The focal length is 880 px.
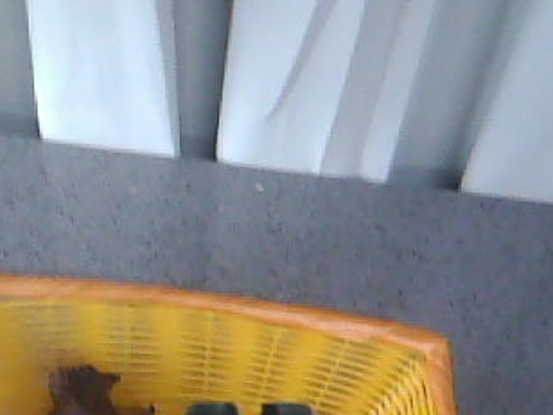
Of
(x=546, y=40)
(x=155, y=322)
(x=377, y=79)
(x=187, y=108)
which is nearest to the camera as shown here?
(x=155, y=322)

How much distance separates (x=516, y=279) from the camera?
0.611 meters

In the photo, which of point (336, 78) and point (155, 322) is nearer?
point (155, 322)

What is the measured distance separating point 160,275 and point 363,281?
0.136 metres

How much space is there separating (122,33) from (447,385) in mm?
292

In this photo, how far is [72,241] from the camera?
586 millimetres

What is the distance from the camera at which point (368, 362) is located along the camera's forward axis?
496 mm

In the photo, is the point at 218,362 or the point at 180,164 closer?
the point at 218,362

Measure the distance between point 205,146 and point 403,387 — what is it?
0.256 metres

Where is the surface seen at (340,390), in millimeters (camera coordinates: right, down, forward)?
(37, 105, 504)

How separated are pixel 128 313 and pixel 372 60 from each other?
227 mm

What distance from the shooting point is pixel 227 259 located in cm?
59.1

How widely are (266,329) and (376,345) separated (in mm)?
62

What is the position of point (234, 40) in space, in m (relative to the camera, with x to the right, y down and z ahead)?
(-0.027, -0.106, 0.569)

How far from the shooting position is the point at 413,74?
58.5cm

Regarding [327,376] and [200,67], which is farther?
[200,67]

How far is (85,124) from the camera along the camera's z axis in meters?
0.632

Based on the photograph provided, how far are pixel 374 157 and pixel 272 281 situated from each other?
128 mm

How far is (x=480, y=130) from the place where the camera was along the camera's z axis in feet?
2.039

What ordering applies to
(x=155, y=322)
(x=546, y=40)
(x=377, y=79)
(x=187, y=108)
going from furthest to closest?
(x=187, y=108), (x=377, y=79), (x=546, y=40), (x=155, y=322)

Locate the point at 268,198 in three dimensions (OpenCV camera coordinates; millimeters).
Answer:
(-6, -6, 632)

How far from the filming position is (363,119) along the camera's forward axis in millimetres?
616

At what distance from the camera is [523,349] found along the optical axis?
0.574 meters
